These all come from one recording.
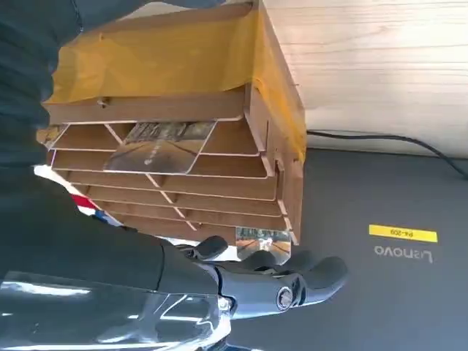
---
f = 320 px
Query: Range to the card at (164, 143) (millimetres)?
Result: 179 mm
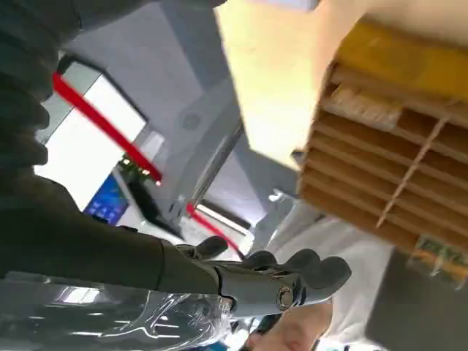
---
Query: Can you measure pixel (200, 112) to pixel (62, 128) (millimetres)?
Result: 2094 mm
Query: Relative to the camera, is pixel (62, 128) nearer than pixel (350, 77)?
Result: No
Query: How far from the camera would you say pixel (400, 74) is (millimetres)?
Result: 249 mm
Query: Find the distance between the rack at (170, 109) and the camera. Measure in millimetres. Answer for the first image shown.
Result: 190 mm
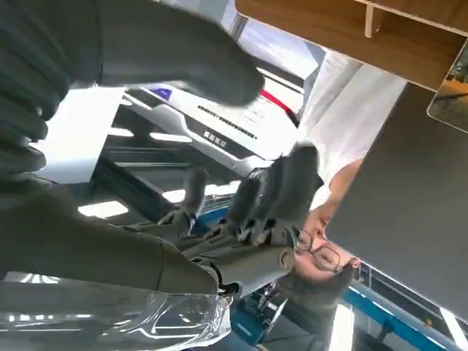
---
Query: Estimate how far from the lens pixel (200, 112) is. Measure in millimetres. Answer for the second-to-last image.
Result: 1722 mm
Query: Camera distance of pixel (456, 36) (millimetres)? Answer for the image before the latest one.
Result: 244 mm
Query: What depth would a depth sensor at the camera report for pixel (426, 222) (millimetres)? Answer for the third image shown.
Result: 181 mm
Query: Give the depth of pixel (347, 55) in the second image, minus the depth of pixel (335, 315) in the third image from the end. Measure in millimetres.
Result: -49 mm
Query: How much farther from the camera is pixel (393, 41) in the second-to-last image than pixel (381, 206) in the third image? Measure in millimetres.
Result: 75 mm
